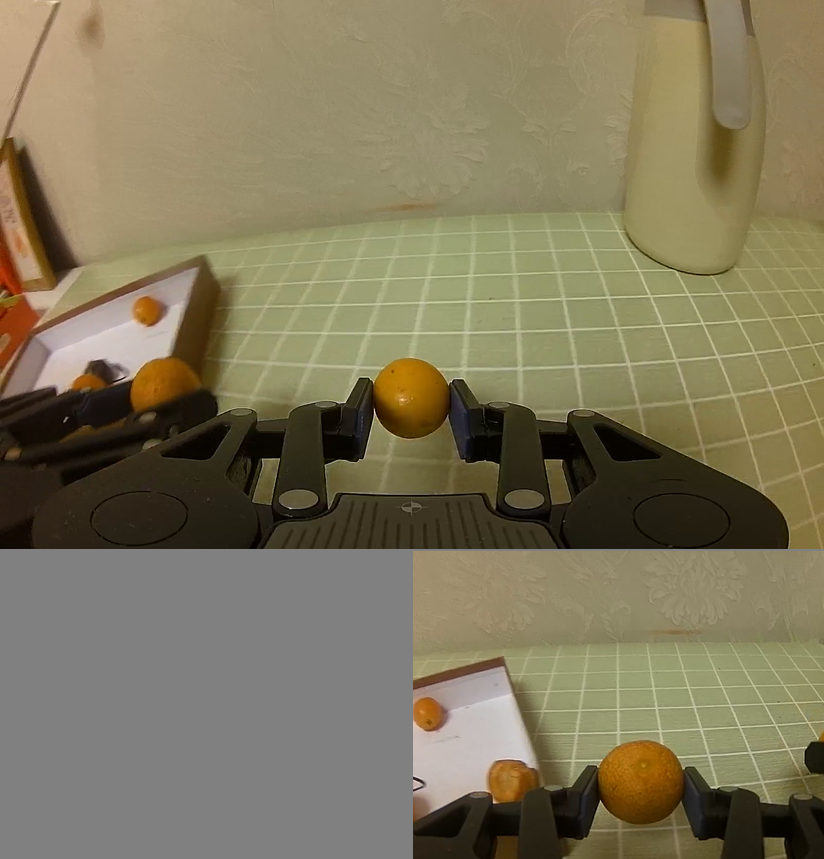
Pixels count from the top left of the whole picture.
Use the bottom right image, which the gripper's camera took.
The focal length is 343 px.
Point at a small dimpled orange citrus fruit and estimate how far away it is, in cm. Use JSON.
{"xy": [641, 781], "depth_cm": 13.0}
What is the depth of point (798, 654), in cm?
43.8
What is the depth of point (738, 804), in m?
0.092
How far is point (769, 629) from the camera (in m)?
0.477
